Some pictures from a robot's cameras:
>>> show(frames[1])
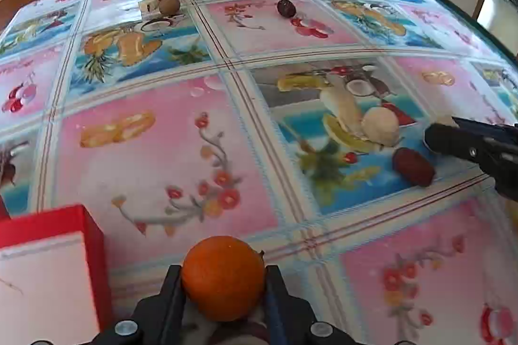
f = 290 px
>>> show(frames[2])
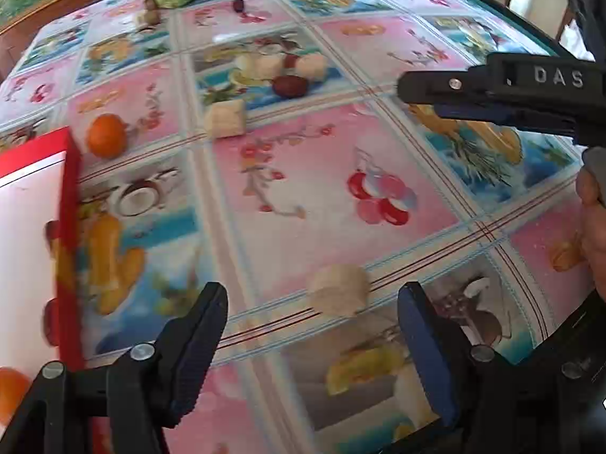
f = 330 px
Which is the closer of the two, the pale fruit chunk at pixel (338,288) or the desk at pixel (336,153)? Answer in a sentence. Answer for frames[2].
Between the desk at pixel (336,153) and the pale fruit chunk at pixel (338,288), the nearer to the camera turns out to be the pale fruit chunk.
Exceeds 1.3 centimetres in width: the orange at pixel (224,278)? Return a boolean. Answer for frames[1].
true
